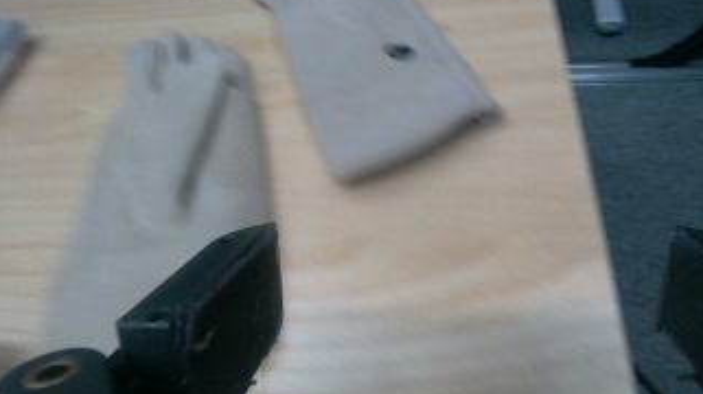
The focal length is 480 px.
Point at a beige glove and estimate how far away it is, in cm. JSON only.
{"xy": [393, 90], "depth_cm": 23.8}
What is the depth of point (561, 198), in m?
0.200
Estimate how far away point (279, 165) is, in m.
0.234
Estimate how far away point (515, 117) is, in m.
0.235
